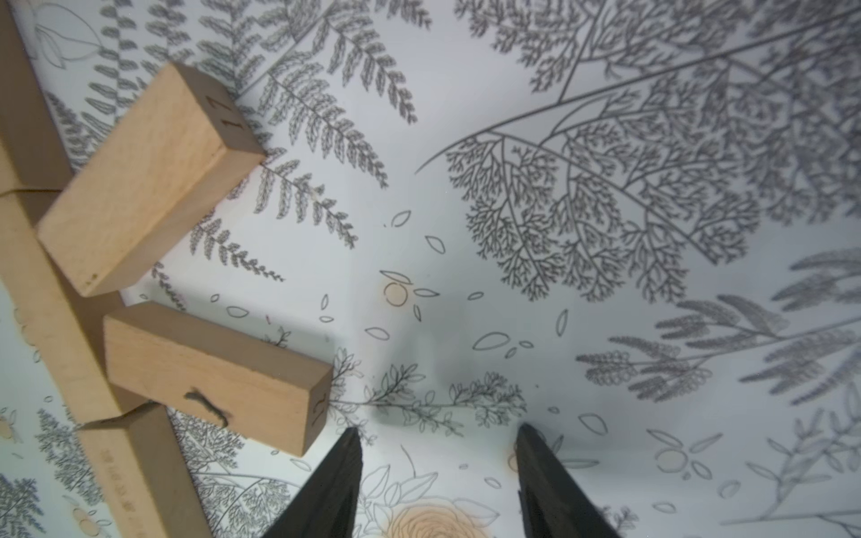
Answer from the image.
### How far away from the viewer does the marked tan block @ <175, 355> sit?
9.7 cm

